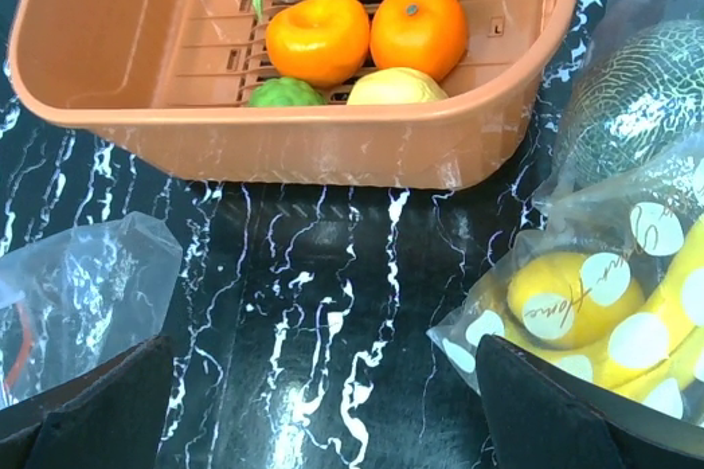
In the direction the gripper is pointing, how far off is the oranges? Use centimeters.
Around 32.5 cm.
Check whether the end effector's approach axis comes within 4 cm of the oranges. (yes/no)
No.
